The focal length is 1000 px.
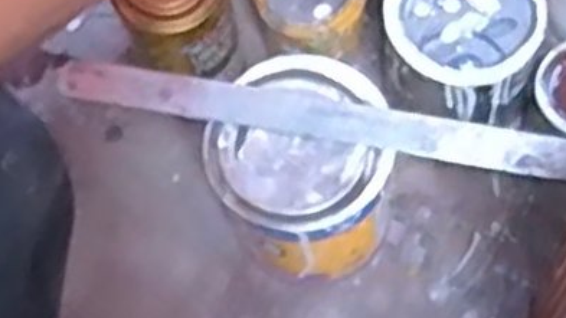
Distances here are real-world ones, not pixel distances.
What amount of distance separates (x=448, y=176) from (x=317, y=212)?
176 mm

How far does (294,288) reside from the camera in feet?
2.233

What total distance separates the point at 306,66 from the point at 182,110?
0.077 m

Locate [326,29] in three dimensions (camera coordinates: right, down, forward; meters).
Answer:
(0.029, -0.088, 0.676)

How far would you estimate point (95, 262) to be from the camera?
69.8 centimetres

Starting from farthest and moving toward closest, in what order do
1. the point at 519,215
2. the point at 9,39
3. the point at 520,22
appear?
the point at 519,215 → the point at 520,22 → the point at 9,39

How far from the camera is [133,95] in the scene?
0.584 metres

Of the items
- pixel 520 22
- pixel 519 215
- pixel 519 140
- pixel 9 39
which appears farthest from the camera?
pixel 519 215

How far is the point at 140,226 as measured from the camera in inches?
27.84

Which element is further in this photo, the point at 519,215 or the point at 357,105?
the point at 519,215

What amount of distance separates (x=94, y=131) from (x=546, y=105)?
0.320 metres

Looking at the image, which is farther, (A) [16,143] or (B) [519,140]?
(B) [519,140]

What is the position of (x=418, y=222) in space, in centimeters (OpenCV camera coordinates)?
(9.3, 4.4, 68.6)

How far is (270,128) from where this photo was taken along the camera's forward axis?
571 millimetres

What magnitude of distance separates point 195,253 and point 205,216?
2.8 centimetres

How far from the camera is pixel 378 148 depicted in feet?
1.843

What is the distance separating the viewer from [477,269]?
2.200 feet

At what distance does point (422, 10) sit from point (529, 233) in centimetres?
17.1

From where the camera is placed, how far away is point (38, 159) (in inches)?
13.05

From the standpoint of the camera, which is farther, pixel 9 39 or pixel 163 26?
pixel 163 26

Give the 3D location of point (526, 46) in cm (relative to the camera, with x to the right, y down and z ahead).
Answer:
(14.8, -6.8, 60.3)

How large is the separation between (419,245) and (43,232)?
0.389 m

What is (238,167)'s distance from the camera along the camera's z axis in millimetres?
561
